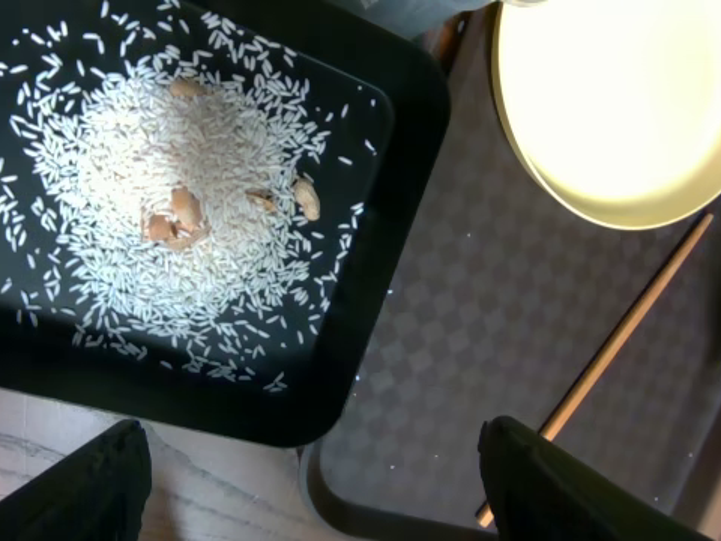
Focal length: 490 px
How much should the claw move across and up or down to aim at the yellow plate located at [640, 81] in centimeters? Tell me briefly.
Approximately 19 cm to the right and 5 cm up.
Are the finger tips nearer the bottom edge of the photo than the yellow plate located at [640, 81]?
Yes.
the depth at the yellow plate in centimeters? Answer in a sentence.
The yellow plate sits about 28 cm away.
